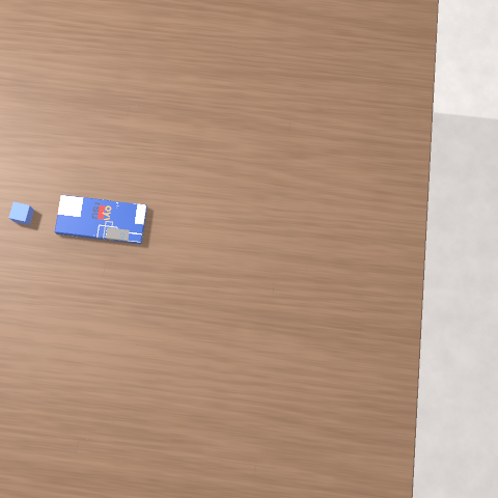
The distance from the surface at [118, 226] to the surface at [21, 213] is 123 mm.
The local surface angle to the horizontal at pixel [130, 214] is 0 deg.
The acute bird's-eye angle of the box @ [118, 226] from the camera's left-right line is 6 deg.
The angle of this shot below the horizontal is 78 deg.
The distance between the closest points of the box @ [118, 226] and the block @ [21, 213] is 34 mm.
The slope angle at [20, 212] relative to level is 0 deg.
